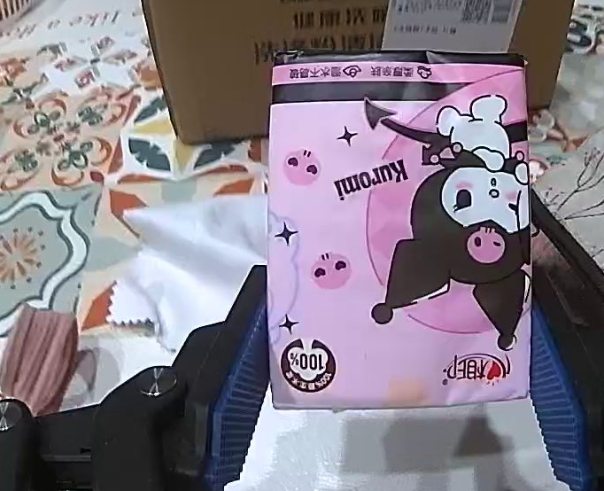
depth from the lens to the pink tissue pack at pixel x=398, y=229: 9.7 centimetres.
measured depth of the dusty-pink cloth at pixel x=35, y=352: 18.3 centimetres.
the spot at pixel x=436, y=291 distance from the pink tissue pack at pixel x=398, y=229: 1.3 centimetres.
